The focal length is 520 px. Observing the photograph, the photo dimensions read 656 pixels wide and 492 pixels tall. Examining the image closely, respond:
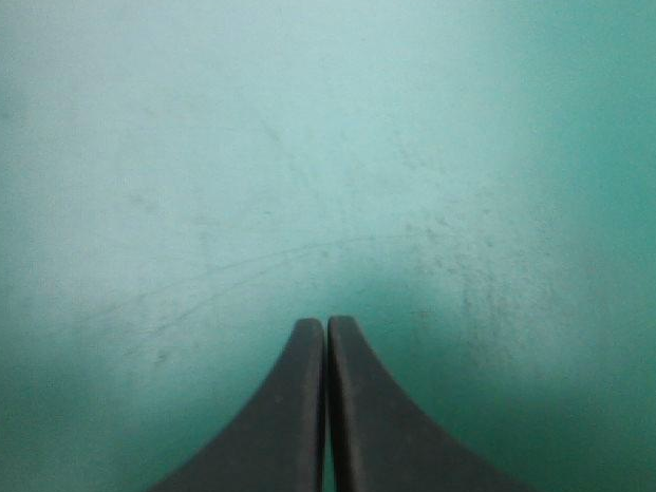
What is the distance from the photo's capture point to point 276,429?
0.07 metres

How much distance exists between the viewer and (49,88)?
0.23 meters

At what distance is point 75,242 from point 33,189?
0.03 meters

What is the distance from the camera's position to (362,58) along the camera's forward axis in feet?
0.83

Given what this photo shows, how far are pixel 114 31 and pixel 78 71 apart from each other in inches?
1.00

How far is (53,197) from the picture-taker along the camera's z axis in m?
0.23

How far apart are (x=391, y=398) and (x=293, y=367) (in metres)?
0.02

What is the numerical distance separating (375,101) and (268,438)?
206 millimetres

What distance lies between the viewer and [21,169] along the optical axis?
230 millimetres

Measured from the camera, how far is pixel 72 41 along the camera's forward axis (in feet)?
0.77

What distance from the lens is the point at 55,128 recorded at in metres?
0.23

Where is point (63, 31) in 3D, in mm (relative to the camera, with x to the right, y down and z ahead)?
(-121, -98, 235)

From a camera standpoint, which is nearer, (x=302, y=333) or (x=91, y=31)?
(x=302, y=333)

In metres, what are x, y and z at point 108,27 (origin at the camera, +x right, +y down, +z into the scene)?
(-0.103, -0.102, 0.240)

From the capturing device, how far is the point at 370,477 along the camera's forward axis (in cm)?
6.3

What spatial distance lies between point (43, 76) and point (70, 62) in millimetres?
13

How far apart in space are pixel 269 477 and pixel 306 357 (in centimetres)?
3.5

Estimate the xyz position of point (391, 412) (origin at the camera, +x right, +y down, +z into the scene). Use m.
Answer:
(0.009, 0.025, 0.080)

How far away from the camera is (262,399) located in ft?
0.28
